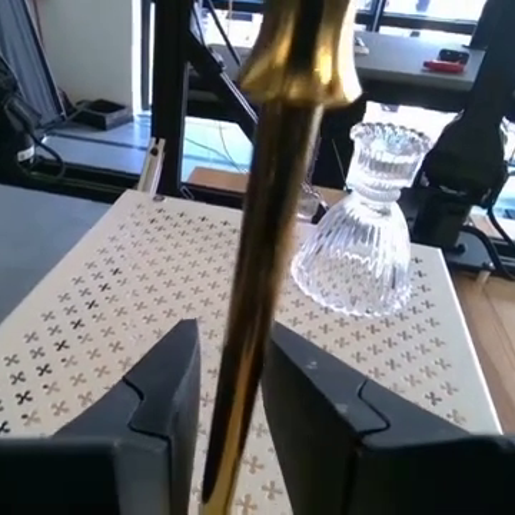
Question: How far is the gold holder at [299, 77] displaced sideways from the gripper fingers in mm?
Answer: 3 right

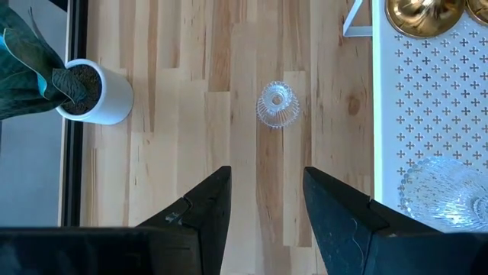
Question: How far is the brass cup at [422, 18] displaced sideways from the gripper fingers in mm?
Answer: 151 right

